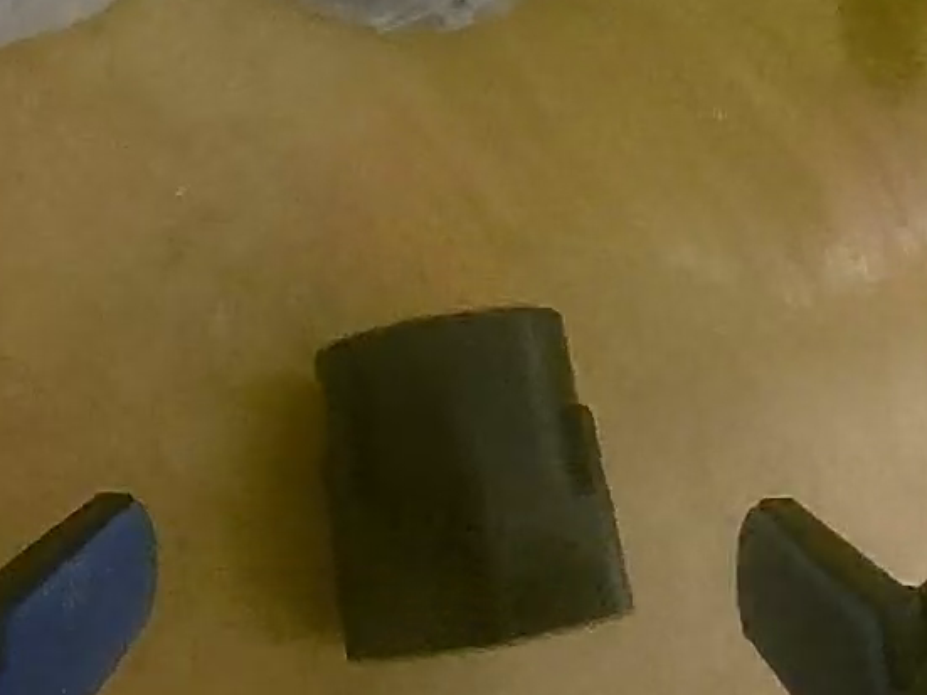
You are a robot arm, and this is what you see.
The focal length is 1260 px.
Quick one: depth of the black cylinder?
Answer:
Estimated at 16.5cm.
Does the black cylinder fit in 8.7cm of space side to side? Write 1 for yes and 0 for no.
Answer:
1
